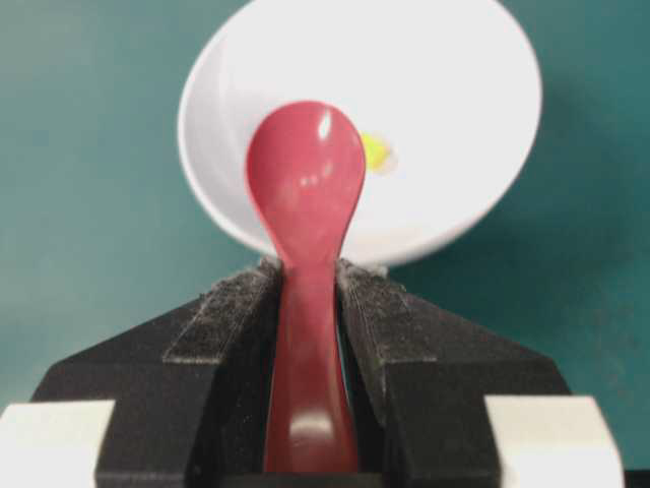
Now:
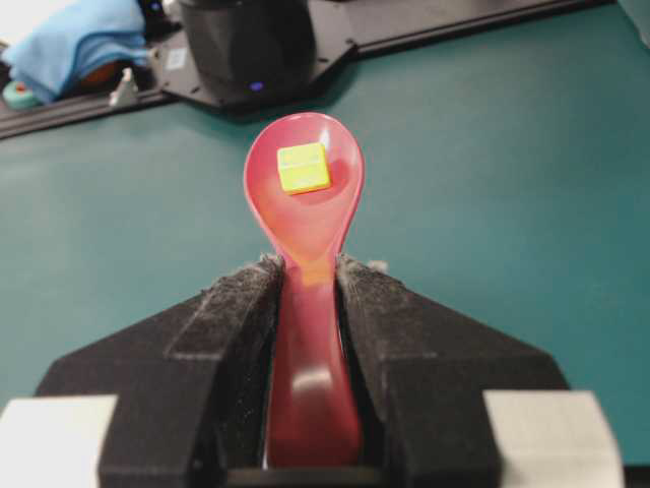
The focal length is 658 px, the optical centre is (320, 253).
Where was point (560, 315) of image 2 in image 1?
[608, 19]
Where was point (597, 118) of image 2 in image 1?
out of view
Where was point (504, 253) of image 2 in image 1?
out of view
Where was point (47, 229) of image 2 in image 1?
out of view
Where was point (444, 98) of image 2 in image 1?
out of view
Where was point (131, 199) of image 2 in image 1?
out of view
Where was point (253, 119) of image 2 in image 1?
out of view
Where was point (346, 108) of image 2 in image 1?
out of view
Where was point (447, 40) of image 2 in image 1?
out of view
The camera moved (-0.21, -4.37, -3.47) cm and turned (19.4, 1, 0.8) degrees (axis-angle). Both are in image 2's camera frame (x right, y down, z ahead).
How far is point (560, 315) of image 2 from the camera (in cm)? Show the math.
Match in image 1: (608, 19)
Lens distortion: small
Corrected for the turn = (608, 19) rotated by (-19.4, -1, -0.8) degrees = (576, 248)
Disparity in y = 248 - 315 = -67 px
Pixels from centre = 248 - 253 = -5 px
Depth = (focal length * move down - pixels from centre * move ahead) / disparity = (658 * (-4.37) - (-5) * (-3.47)) / (-67) = (-2875.46 - 17.35) / (-67) = -2892.81 / (-67) = 43.2 cm
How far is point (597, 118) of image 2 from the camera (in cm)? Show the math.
Match in image 1: out of view, so can't triangulate
Depth by eye ≈ 56.4 cm
